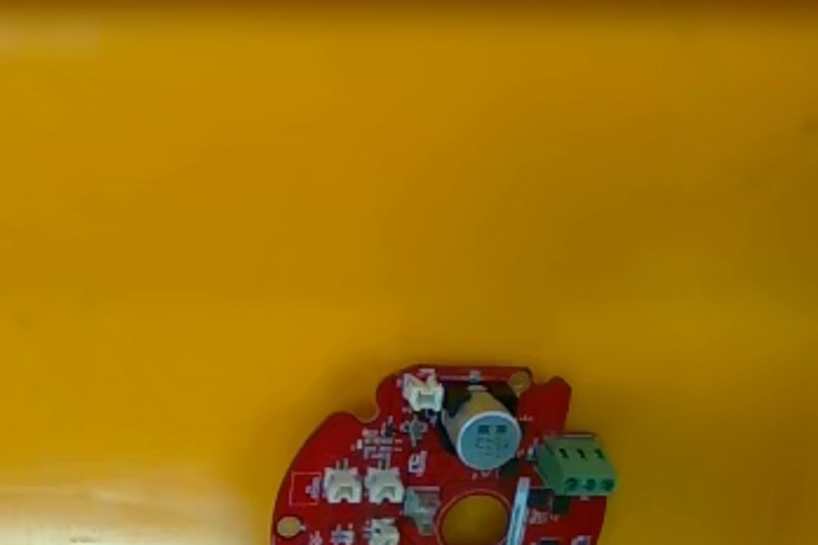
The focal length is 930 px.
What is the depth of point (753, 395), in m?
0.244
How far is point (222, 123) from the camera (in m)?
0.217
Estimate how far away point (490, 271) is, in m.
0.231
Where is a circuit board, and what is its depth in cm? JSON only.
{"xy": [372, 529], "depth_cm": 23.7}
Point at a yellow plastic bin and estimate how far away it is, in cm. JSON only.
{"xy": [156, 29], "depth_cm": 21.0}
